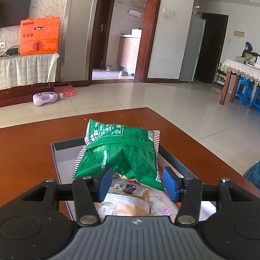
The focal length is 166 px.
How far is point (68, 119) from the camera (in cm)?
36.9
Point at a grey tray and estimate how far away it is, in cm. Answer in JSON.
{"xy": [61, 155], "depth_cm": 22.7}
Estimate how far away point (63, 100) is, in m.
1.568
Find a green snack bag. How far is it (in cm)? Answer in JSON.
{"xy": [118, 154], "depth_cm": 19.2}
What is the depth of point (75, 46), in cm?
174.0
